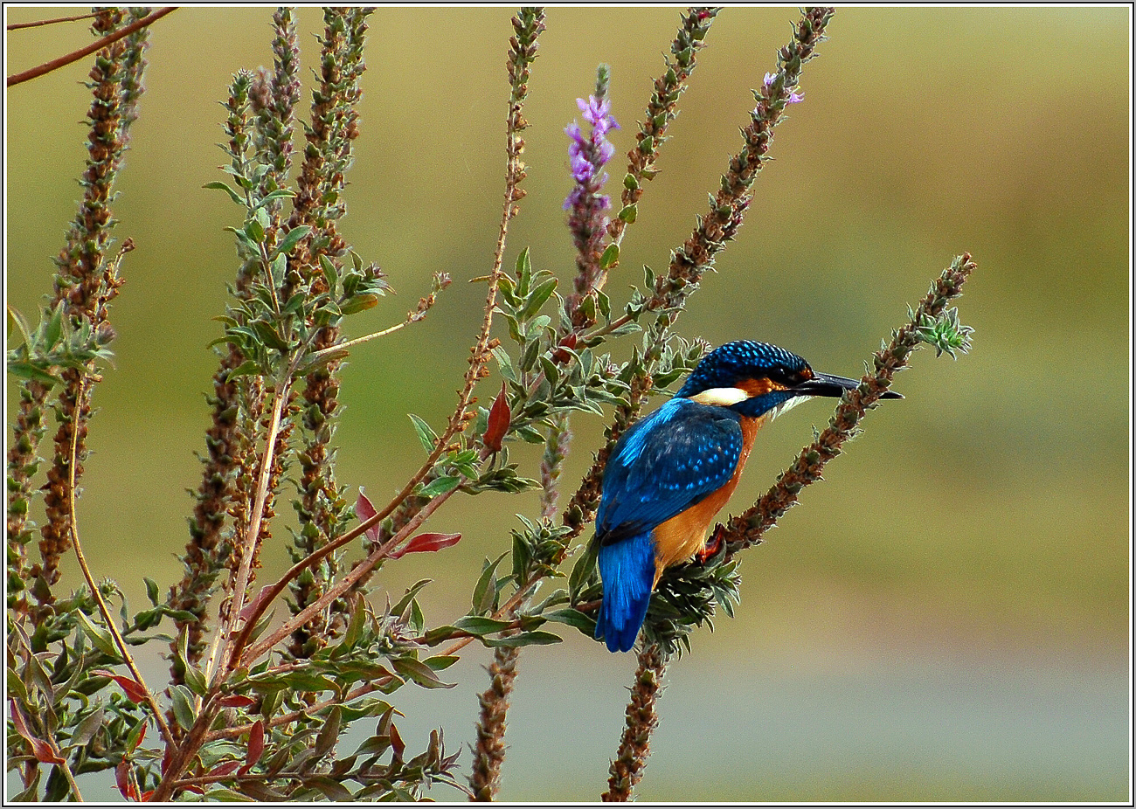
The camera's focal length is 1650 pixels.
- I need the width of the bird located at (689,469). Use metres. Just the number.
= 0.05
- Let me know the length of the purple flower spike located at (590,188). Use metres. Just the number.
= 0.08
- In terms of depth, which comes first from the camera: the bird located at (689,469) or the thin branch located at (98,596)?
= thin branch
